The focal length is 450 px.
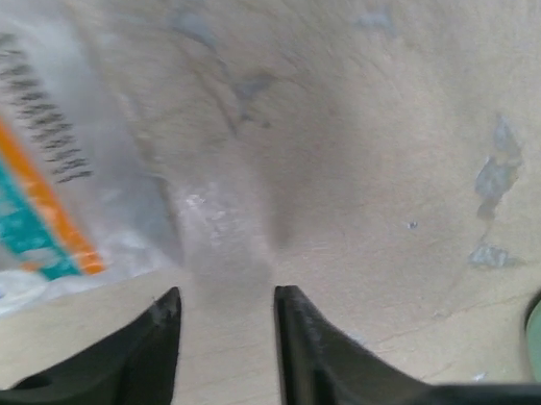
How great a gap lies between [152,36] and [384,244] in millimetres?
106

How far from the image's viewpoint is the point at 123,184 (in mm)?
137

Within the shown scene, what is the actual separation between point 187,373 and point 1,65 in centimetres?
14.0

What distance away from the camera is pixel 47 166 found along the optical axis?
129 mm

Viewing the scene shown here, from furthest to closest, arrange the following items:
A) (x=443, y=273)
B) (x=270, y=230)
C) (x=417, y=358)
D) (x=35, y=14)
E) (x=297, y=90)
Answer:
(x=417, y=358)
(x=443, y=273)
(x=270, y=230)
(x=297, y=90)
(x=35, y=14)

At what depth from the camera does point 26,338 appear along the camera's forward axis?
16.8 cm

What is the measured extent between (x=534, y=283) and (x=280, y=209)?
0.121m

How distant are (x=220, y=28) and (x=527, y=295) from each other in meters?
0.171

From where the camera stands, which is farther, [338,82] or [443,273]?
[443,273]

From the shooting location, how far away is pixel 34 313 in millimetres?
161

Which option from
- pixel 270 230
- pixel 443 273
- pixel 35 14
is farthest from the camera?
pixel 443 273

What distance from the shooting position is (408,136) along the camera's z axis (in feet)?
0.465

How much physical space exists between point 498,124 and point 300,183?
2.57 inches

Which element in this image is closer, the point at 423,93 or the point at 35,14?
the point at 35,14

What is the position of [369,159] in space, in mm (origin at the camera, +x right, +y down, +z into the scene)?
(31, -14, 144)

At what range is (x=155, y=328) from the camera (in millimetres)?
103

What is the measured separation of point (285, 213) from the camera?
0.498 ft

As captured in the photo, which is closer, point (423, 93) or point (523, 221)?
point (423, 93)

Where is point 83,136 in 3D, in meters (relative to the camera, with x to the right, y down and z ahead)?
(-0.053, -0.019, 0.126)

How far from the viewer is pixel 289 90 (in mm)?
128

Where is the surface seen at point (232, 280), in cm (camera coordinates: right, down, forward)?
(-1.4, 2.9, 16.5)

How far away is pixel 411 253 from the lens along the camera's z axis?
17.0 centimetres

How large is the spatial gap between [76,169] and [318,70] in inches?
2.98
